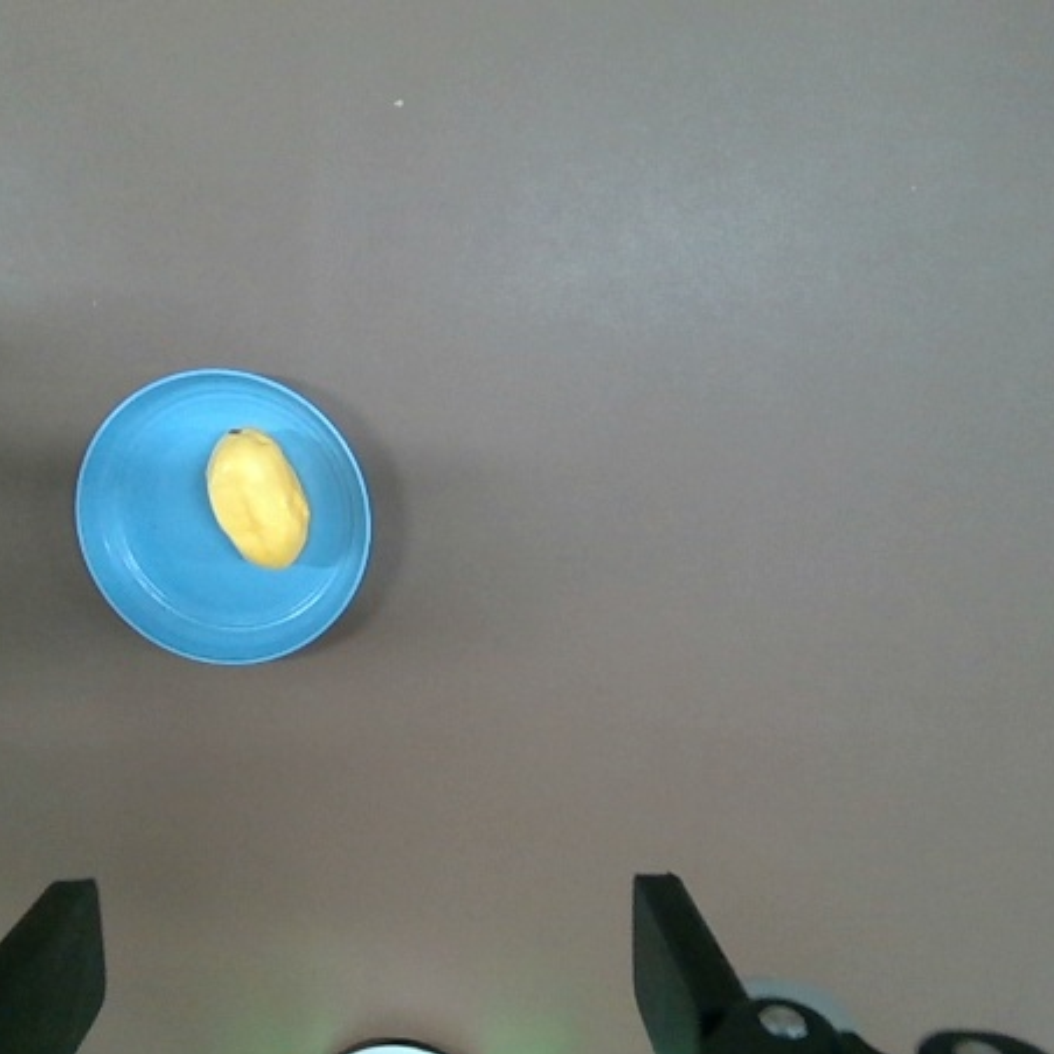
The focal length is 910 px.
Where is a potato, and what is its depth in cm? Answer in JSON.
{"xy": [255, 495], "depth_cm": 54.0}
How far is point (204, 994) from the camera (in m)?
0.705
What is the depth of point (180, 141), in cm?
56.0
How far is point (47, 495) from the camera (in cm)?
62.0
